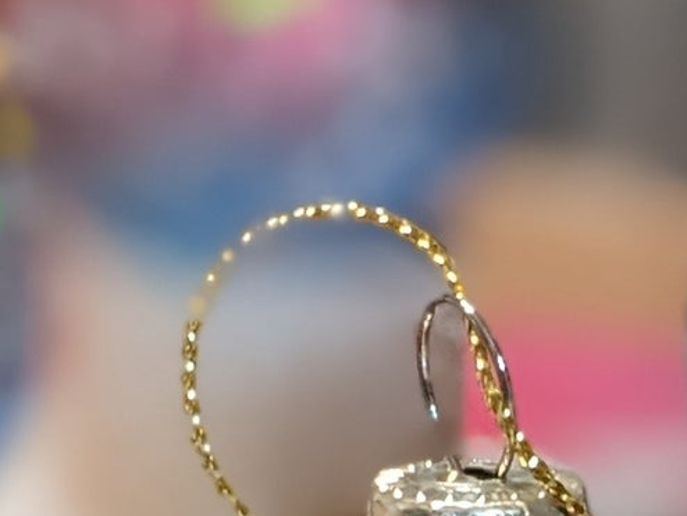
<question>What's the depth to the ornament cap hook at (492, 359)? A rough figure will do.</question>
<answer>The estimated depth of the ornament cap hook at (492, 359) from the camera is 275 millimeters.</answer>
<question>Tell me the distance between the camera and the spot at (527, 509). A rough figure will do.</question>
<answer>The camera is separated from the spot at (527, 509) by 271 millimeters.</answer>
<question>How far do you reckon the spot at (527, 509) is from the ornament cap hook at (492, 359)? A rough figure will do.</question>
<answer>Taking depth into account, the spot at (527, 509) and the ornament cap hook at (492, 359) are 10 millimeters apart.</answer>
